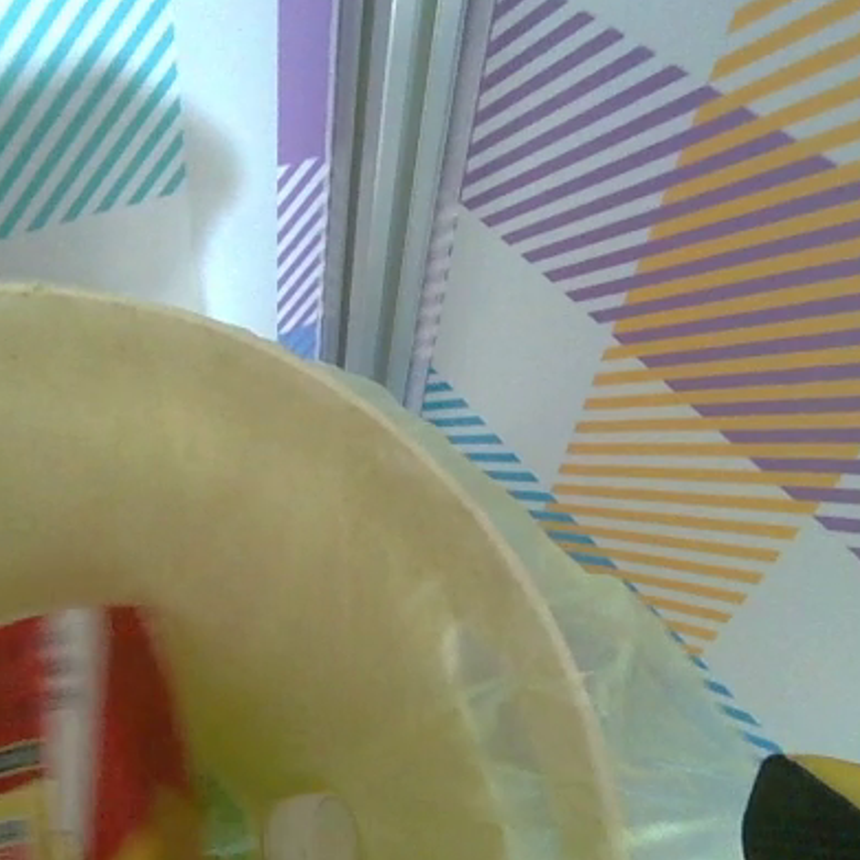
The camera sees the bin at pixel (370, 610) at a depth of 223 mm.
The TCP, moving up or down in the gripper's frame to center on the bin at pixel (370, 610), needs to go 56 mm down.
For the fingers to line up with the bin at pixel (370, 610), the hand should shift 7 mm to the right.
